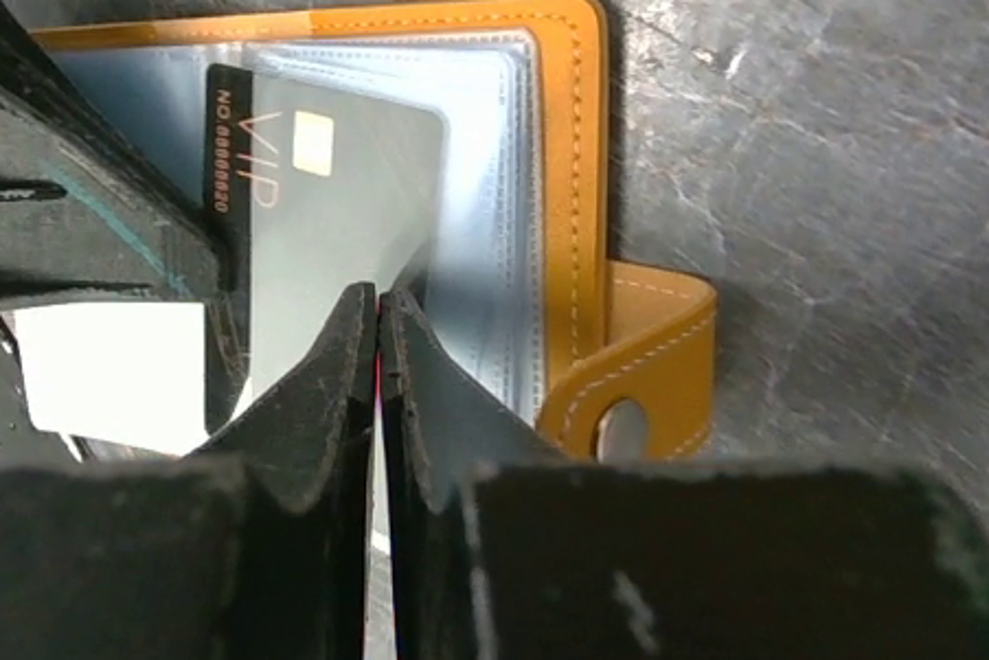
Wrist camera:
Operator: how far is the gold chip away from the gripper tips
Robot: 33 millimeters
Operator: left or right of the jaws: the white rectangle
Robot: left
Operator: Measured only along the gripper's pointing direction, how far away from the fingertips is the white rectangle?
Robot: 18 millimeters
